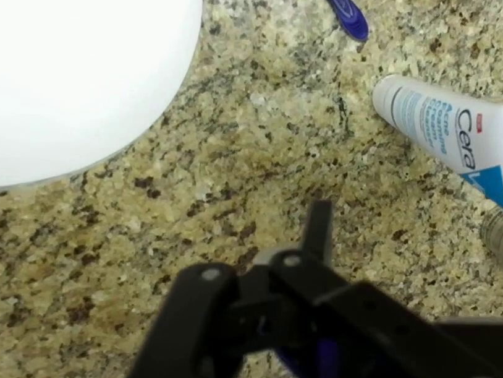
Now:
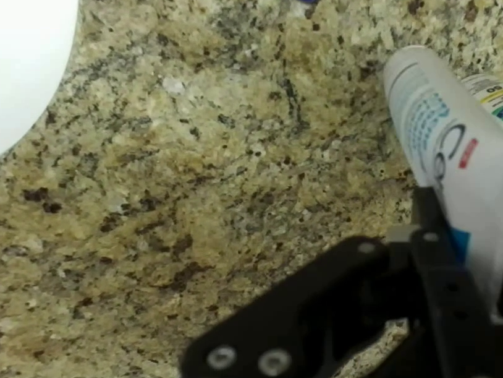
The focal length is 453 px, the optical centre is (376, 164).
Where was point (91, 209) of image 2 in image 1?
[182, 196]
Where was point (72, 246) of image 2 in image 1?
[163, 228]
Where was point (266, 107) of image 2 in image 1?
[322, 118]
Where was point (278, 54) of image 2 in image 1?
[335, 78]
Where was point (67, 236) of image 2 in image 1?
[160, 219]
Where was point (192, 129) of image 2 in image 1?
[267, 133]
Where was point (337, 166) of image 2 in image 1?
[373, 168]
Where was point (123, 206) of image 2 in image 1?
[207, 195]
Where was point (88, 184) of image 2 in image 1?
[184, 175]
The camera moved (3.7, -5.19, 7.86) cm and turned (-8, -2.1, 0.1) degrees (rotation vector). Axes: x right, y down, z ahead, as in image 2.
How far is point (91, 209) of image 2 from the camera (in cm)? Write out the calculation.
Match in image 1: (182, 196)
Lens distortion: small
Without the rotation = (182, 196) rotated by (8, 2.1, -0.1) degrees = (201, 133)
Parallax in x = 201 - 91 = 110 px
Pixels from centre = 201 - 376 = -175 px
Depth = (focal length × move right - pixels from centre × move ahead) / parallax = (453 × 3.7 - (-175) × 7.86) / 110 = (1676.1 - (-1375.5)) / 110 = 3051.6 / 110 = 27.7 cm
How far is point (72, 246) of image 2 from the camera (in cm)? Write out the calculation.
Match in image 1: (163, 228)
Lens distortion: small
Without the rotation = (163, 228) rotated by (8, 2.1, -0.1) degrees = (185, 164)
Parallax in x = 185 - 72 = 113 px
Pixels from centre = 185 - 376 = -191 px
Depth = (focal length × move right - pixels from centre × move ahead) / parallax = (453 × 3.7 - (-191) × 7.86) / 113 = (1676.1 - (-1501.26)) / 113 = 3177.36 / 113 = 28.1 cm
